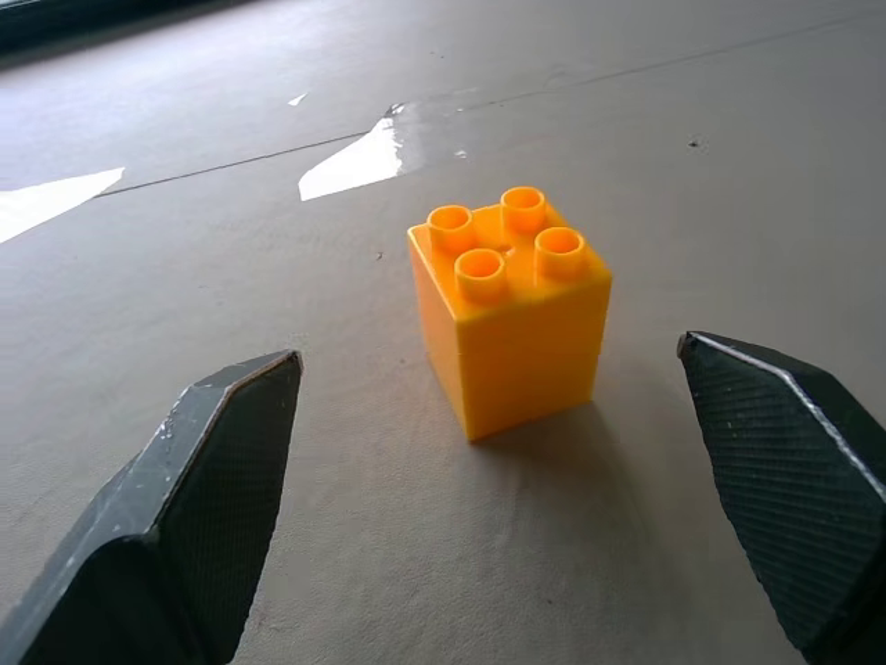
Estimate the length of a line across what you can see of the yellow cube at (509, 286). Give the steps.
Real span ≈ 4.8 cm
Opposite edges: (483, 208), (553, 412)
Span in the image = √((553 - 483)² + (412 - 208)²) = 216 px
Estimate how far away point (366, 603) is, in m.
0.099
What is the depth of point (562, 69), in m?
0.271
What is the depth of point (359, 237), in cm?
18.4
